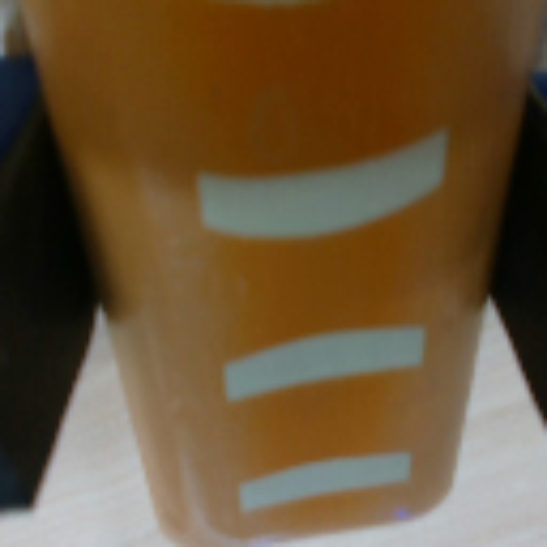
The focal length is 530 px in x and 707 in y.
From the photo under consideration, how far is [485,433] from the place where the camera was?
0.340 feet

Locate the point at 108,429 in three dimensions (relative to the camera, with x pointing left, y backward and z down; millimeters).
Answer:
(29, -93, 21)

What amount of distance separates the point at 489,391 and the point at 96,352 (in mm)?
70

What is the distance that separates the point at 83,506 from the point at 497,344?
3.16 inches

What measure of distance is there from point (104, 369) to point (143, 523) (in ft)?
0.110

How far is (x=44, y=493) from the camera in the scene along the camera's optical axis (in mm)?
100

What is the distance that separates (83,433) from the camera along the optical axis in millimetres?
93

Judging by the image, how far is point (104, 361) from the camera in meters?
0.086

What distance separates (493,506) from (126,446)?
7.9cm

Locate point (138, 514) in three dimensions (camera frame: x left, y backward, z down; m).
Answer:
(0.027, -0.106, 0.036)

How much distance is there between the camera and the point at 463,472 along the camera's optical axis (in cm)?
10.9

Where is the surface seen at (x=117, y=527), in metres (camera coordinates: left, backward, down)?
(0.032, -0.107, 0.039)

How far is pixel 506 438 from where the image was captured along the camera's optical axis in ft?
0.344

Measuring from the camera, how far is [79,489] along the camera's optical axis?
0.101m

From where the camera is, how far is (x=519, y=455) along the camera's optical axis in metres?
0.108

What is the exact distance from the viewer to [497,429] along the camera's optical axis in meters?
0.103
